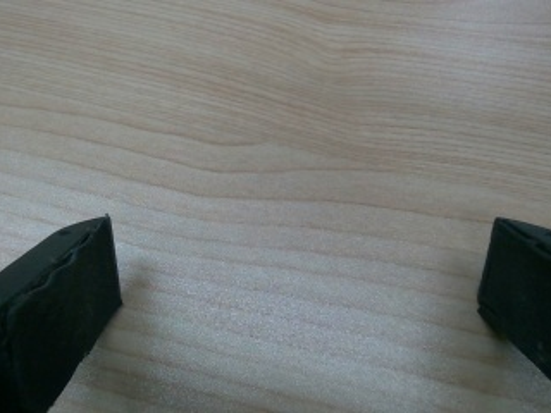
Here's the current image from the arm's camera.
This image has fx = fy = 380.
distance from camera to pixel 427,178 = 114 millimeters
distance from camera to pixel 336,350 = 91 millimeters
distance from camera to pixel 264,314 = 94 millimeters
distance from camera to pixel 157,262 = 100 millimeters
